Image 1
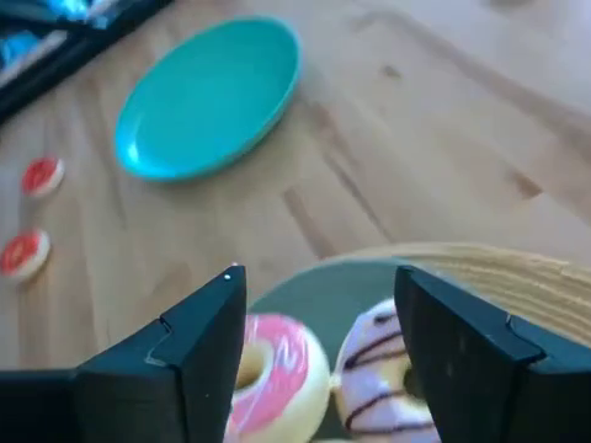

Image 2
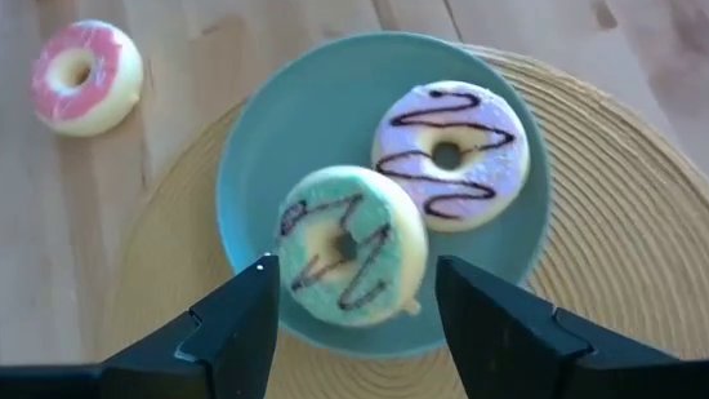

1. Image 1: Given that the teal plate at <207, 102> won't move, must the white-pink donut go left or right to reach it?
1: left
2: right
1: left
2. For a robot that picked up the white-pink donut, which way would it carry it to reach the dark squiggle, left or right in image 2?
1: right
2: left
2: left
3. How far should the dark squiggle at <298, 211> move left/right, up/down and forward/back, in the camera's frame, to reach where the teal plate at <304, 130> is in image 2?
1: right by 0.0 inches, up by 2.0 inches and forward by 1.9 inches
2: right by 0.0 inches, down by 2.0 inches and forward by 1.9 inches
1: right by 0.0 inches, up by 2.0 inches and forward by 1.9 inches
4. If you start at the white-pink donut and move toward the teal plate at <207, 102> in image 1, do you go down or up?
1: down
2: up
2: up
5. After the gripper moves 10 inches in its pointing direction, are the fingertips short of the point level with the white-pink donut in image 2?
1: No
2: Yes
1: No
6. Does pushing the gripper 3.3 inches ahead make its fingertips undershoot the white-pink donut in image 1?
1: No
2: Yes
1: No
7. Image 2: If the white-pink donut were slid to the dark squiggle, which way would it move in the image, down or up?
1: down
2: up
1: down
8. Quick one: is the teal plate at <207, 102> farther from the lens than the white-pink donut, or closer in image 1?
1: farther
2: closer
1: farther
